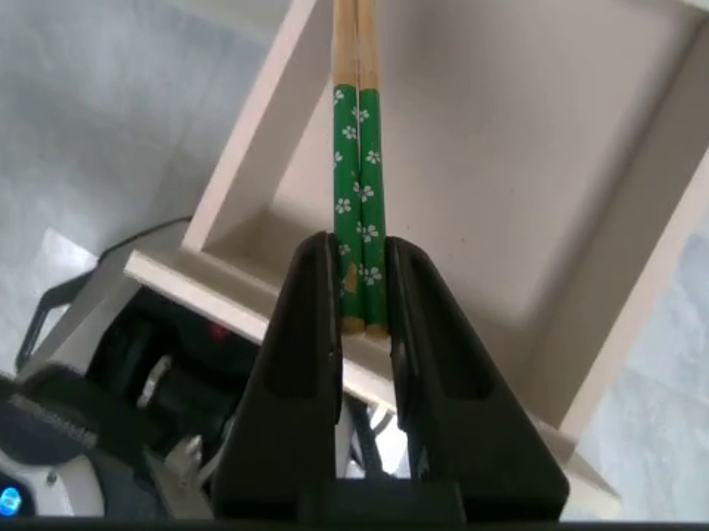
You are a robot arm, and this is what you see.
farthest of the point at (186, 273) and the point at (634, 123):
point at (634, 123)
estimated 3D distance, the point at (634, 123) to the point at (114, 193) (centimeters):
86.4
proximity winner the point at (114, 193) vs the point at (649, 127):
point at (649, 127)
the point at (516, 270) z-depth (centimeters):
49.0
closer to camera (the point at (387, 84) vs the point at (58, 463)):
point at (58, 463)
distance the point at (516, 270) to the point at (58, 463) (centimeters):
41.8
